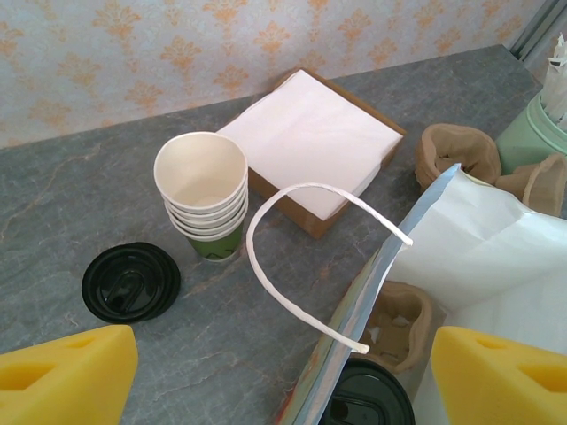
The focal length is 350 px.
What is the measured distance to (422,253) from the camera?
325 mm

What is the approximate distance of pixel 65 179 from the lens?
0.52m

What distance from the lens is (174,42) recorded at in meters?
0.50

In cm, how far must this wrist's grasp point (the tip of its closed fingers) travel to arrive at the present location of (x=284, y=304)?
8.2

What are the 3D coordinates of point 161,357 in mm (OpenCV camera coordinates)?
(-138, 169, 407)

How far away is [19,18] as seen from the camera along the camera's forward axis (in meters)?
0.41

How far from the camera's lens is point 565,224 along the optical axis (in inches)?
8.45

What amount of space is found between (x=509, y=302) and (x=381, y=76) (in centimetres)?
49.5

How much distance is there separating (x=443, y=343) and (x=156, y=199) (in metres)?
0.48

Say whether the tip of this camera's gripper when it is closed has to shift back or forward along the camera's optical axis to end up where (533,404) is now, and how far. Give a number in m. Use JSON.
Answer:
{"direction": "back", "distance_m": 0.035}

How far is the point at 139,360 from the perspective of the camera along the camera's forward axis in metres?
0.40

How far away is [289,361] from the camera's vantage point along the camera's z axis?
0.41m

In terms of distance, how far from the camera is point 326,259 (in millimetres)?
477

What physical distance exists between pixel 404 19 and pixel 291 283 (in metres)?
0.49

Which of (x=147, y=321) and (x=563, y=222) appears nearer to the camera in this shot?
(x=563, y=222)

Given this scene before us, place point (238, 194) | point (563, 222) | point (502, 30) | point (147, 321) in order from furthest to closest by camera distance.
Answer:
point (502, 30), point (147, 321), point (238, 194), point (563, 222)

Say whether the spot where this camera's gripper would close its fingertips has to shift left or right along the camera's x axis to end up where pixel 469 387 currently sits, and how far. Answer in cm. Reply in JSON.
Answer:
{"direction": "right", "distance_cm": 4.1}

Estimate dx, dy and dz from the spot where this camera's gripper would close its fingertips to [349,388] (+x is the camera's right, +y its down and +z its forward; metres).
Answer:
(0.055, 0.105, 0.182)

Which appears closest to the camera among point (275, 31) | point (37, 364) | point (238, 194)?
point (37, 364)

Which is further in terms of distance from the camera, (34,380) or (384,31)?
(384,31)

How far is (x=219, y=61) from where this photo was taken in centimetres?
54.7

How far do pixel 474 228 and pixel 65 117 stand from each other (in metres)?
0.58

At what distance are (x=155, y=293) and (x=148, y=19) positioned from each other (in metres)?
0.36

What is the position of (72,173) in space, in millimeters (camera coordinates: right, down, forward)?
(-311, -59, 520)

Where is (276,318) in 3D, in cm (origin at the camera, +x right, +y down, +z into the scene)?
(-0.3, 13.1, 43.6)

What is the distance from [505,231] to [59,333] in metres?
0.47

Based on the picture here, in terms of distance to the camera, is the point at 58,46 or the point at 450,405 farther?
the point at 58,46
